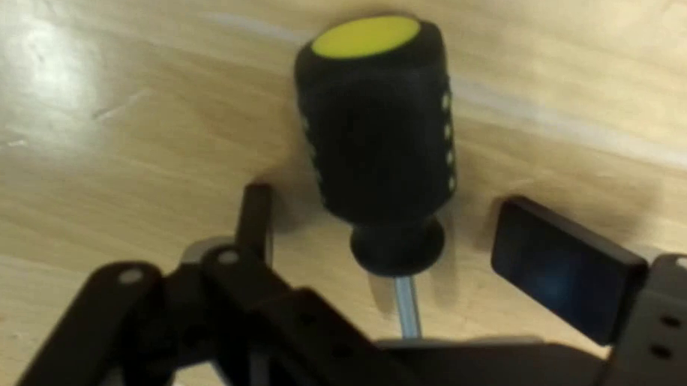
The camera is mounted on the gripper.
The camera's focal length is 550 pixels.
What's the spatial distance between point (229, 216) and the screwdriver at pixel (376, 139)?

6.0 centimetres

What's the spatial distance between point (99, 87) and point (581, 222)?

13.7 centimetres

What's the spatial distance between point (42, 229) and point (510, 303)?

15.1 centimetres

